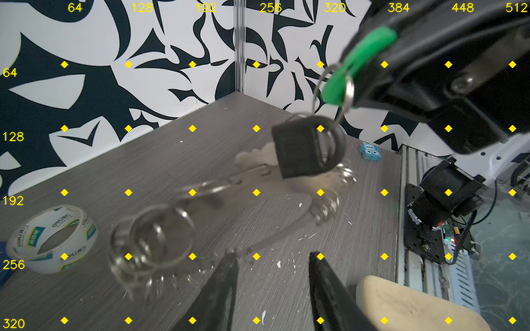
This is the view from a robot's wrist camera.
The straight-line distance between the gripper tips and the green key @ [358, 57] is 9.1 centimeters.
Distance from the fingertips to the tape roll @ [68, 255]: 37.9 centimeters.
